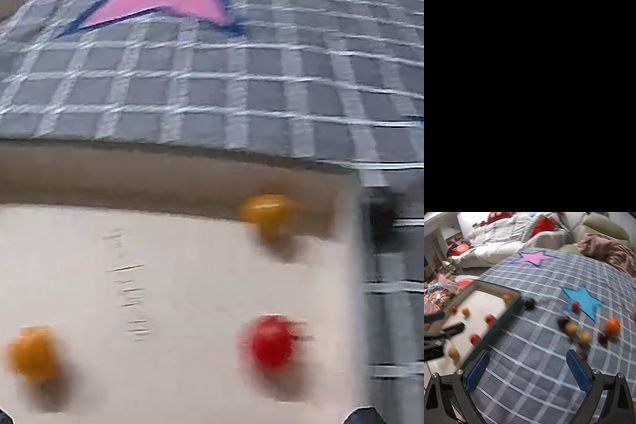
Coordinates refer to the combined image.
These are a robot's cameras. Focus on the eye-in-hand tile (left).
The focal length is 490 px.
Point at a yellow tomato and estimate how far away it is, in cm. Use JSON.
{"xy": [32, 355], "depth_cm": 17.7}
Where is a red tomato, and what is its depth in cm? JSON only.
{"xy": [272, 343], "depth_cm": 18.0}
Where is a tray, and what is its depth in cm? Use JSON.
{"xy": [352, 295], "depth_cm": 18.8}
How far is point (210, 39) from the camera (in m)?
0.344
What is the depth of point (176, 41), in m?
0.342
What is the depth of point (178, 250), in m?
0.226
